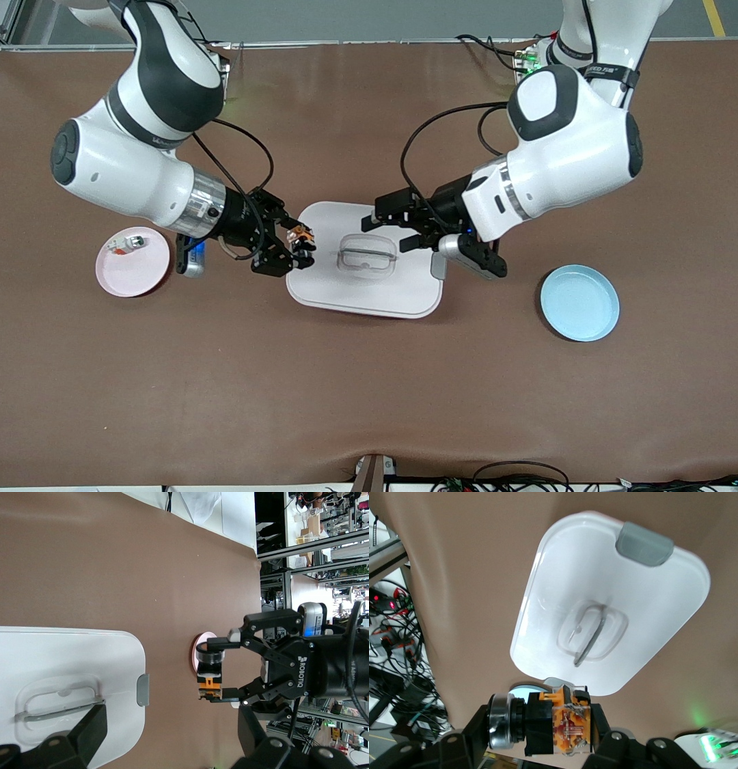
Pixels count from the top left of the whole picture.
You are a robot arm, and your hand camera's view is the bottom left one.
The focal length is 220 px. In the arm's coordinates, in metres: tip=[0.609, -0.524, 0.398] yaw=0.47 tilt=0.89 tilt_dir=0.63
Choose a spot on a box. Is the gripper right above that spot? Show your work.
Box: at (69, 687)
Spot straight below the gripper: (48, 681)
Offset right in the image ~ 0.030 m
Offset up in the image ~ -0.014 m
Image right, in the arm's axes = (cos(yaw), sin(yaw)) = (cos(0.47), sin(0.47)) = (0.892, 0.453)
Image up, in the arm's axes = (-sin(yaw), cos(yaw)) = (-0.453, 0.892)
Move = offset right * image right + offset up * image up = 0.030 * (0.892, 0.453) + (-0.014) * (-0.453, 0.892) = (0.033, 0.001) m
Target = tip + move = (0.609, -0.524) + (0.033, 0.001) = (0.642, -0.523) m
Distance to move = sqrt(0.033**2 + 0.001**2) = 0.033 m
Lined up (within 0.02 m)? 0.033 >= 0.02, so no
